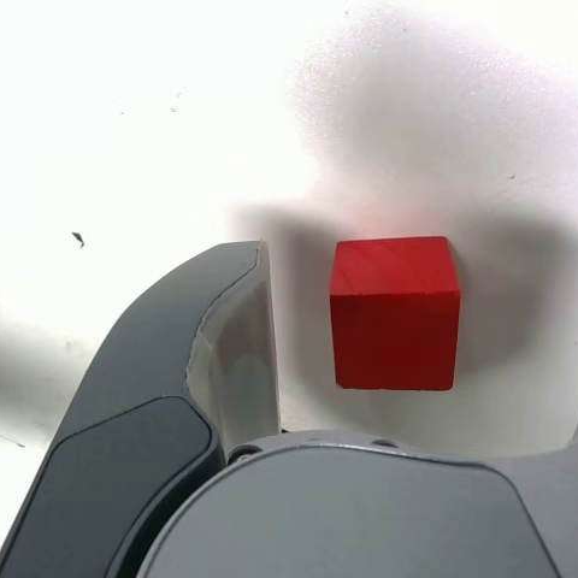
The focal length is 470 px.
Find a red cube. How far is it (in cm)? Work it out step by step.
Location: (395, 298)
Opposite edges: (331, 313), (458, 313)
Apparent size = 458 − 331 = 127 px
Physical size ≈ 3.7 cm
Depth = focal length × physical size / apparent size = 470 × 3.7 / 127 = 13.7 cm
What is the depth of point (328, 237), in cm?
18.1
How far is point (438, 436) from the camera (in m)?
0.226
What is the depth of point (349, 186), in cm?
16.8
